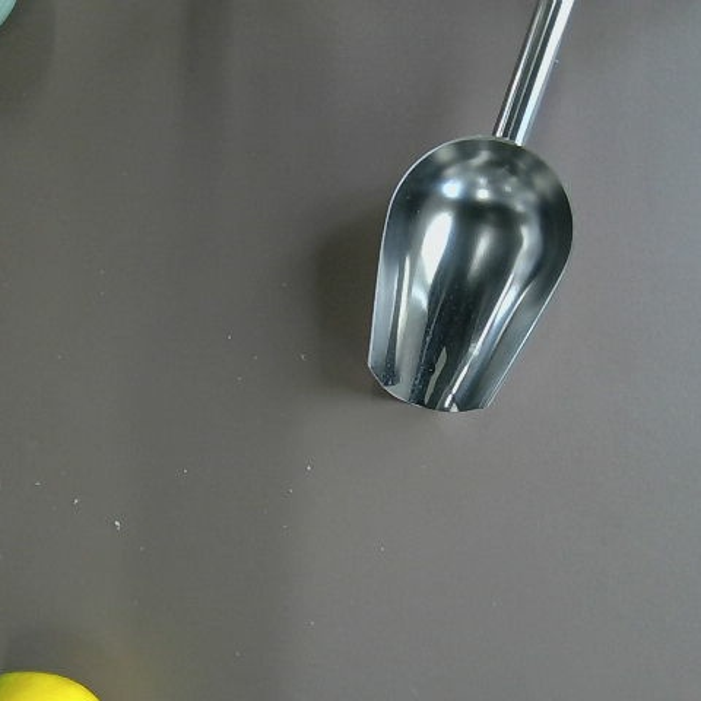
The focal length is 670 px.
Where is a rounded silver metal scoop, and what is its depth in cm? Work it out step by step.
Pixel: (475, 251)
Opposite edges: (399, 186), (570, 217)
Size in pixels = sqrt((570 - 399)^2 + (217 - 186)^2) = 174 px
Actual size ≈ 8.9 cm
Depth = focal length * actual size / size in pixels = 670 * 8.9 / 174 = 34.3 cm
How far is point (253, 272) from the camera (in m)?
0.386
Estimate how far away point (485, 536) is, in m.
0.378
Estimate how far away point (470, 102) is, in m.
0.388
